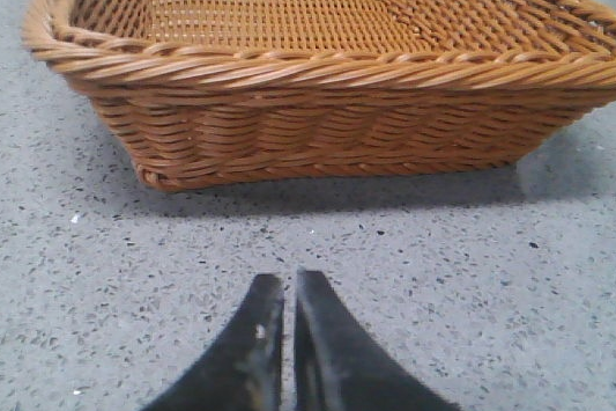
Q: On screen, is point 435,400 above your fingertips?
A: No.
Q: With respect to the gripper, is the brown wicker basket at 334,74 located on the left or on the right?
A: Right.
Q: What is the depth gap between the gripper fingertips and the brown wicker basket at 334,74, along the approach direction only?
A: Roughly 82 mm.
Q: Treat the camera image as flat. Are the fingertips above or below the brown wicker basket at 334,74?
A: Below.
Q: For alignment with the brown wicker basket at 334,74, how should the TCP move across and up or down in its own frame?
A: 16 mm to the right, 39 mm up.
